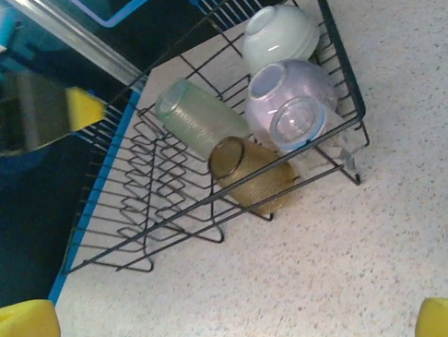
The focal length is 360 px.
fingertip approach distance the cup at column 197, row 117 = 36.4 centimeters
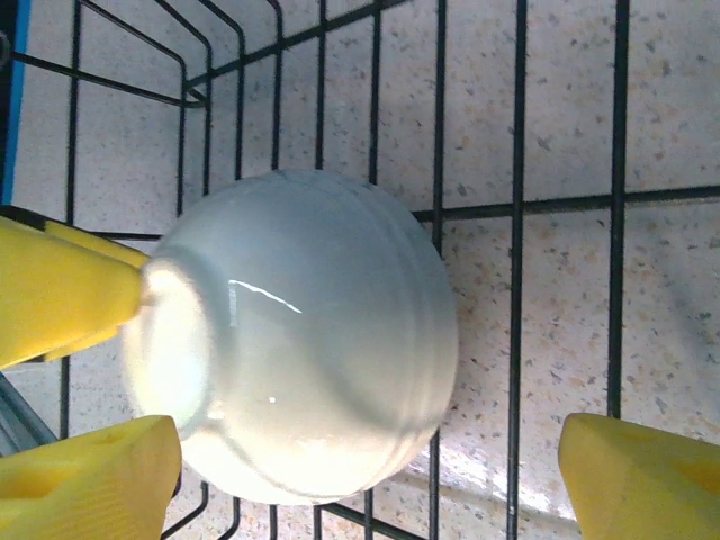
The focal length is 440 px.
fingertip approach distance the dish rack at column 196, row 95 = 21.4 centimeters
